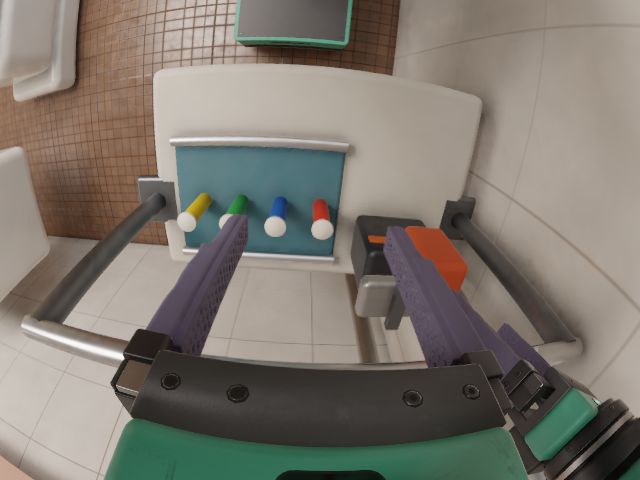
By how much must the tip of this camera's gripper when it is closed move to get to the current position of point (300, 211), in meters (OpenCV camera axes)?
(-0.033, -0.047, 0.347)

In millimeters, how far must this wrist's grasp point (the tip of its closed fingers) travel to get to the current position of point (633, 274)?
340

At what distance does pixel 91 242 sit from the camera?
54.86 inches

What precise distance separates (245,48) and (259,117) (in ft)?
2.813

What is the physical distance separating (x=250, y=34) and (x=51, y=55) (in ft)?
3.309

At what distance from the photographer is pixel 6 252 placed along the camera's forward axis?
67.0 centimetres

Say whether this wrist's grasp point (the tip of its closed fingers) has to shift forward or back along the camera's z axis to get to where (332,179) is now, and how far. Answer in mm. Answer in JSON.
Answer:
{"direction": "forward", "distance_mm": 320}

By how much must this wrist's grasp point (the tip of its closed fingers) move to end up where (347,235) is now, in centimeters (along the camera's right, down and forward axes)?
(5.4, -0.5, 38.6)

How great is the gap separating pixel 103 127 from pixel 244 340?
125.6 centimetres

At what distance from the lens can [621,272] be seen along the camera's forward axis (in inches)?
7.66

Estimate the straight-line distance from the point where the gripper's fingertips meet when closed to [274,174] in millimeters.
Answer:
338

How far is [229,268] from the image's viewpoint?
12.7 centimetres

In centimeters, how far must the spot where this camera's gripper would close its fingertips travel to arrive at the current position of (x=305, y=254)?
38.8

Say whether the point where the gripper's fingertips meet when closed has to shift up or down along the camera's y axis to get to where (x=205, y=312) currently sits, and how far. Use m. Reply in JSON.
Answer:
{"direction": "down", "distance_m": 0.030}

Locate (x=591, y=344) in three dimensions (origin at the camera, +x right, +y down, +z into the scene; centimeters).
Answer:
(32.7, 12.6, 22.3)

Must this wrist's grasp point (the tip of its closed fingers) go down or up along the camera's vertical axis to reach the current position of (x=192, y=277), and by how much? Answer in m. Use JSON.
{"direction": "down", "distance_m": 0.018}

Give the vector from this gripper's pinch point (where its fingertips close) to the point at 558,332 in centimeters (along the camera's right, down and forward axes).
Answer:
(28.6, 11.4, 8.3)

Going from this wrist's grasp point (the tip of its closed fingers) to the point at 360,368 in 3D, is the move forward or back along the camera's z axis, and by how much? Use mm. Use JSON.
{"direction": "forward", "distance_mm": 49}

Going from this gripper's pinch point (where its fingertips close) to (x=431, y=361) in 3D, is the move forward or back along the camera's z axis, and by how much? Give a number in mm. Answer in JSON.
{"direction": "back", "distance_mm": 76}

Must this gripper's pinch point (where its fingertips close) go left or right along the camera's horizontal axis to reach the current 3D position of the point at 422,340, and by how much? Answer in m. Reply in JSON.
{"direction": "right", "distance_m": 0.041}
